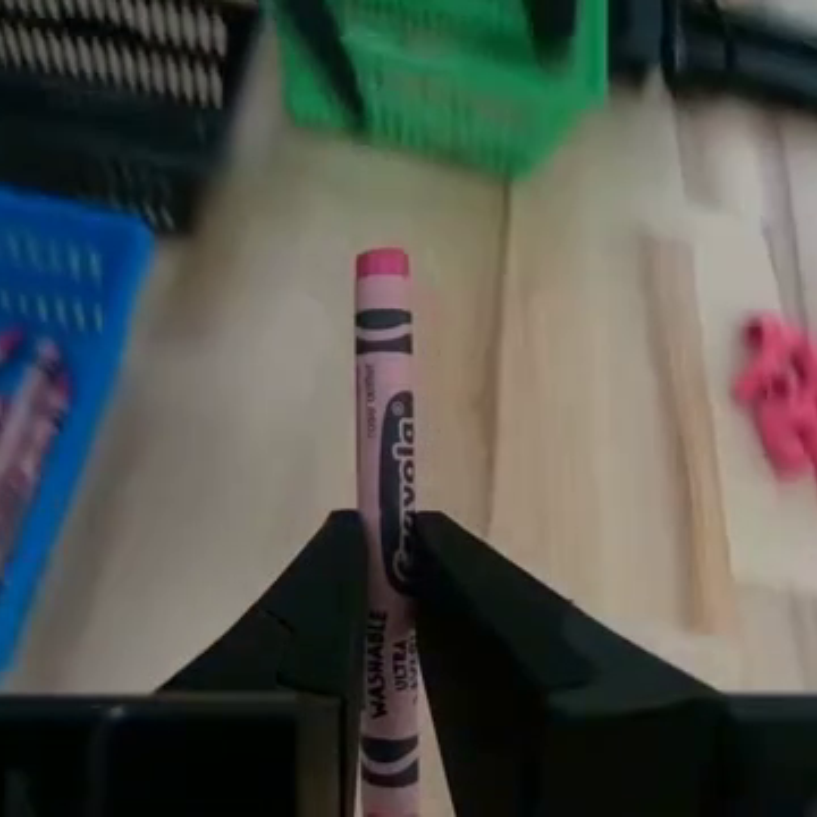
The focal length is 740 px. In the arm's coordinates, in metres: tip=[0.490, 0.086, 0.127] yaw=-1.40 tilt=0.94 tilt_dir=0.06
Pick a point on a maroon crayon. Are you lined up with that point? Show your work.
Maroon crayon: pixel (386, 455)
Where the gripper would land if lowered straight down: (295, 715)
Offset right in the image ≈ -0.004 m
Offset up in the image ≈ 0.008 m
Image right, in the arm's axes = (cos(yaw), sin(yaw)) = (cos(-1.40), sin(-1.40)) = (0.170, -0.985)
Image up, in the arm's axes = (-sin(yaw), cos(yaw)) = (0.985, 0.170)
Move = offset right * image right + offset up * image up = -0.004 * (0.170, -0.985) + 0.008 * (0.985, 0.170) = (0.007, 0.005) m
Target = tip + move = (0.490, 0.086) + (0.007, 0.005) = (0.497, 0.091) m
Length of the move = sqrt(0.007^2 + 0.005^2) = 0.009 m
Lined up (within 0.02 m)? 0.009 < 0.02, so yes
